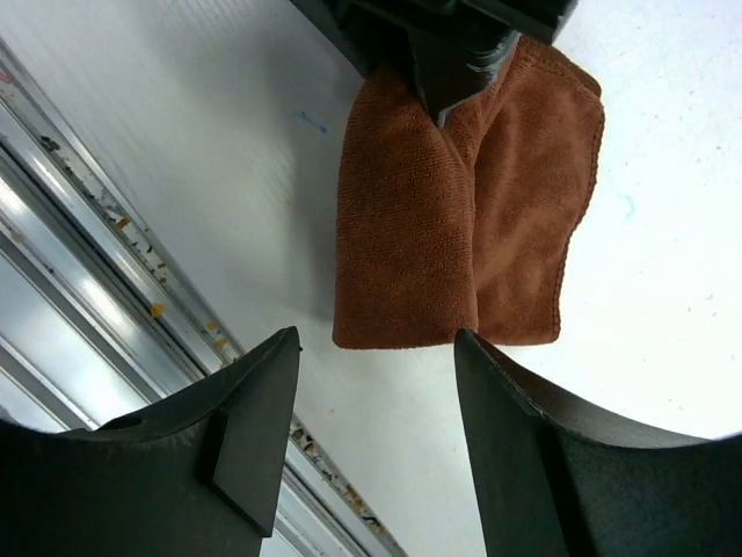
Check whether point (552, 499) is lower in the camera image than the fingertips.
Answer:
yes
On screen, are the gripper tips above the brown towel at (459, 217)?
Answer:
no
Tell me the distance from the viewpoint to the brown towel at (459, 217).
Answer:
about 0.163 m
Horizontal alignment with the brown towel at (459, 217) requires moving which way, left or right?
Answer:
right
